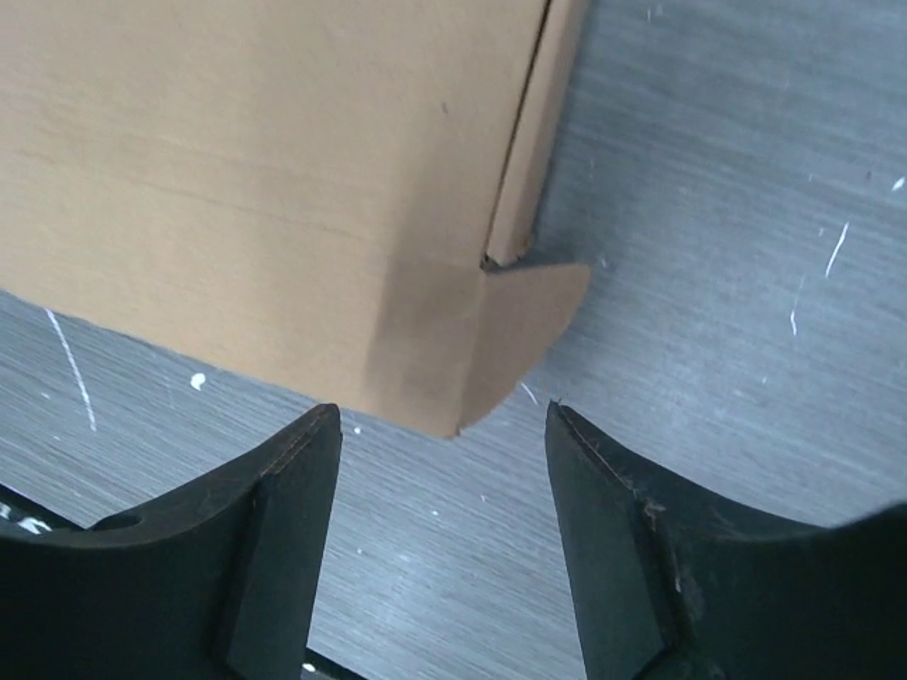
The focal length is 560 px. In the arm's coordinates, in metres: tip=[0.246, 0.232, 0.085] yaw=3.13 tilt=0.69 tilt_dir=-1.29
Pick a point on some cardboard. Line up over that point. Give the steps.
Cardboard: pixel (269, 190)
Where the gripper would land: (453, 392)
Offset right in the image ≈ -0.051 m
Offset up in the image ≈ 0.058 m
Image right, in the arm's axes = (cos(yaw), sin(yaw)) = (cos(3.13), sin(3.13)) = (-1.000, 0.012)
Image up, in the arm's axes = (-sin(yaw), cos(yaw)) = (-0.012, -1.000)
Move = offset right × image right + offset up × image up = -0.051 × (-1.000, 0.012) + 0.058 × (-0.012, -1.000) = (0.050, -0.059) m
New position = tip + move = (0.246, 0.232) + (0.050, -0.059) = (0.296, 0.173) m
Distance to move = √(0.050² + (-0.059)²) = 0.077 m
Already lined up (within 0.02 m)? 0.077 ≥ 0.02, so no
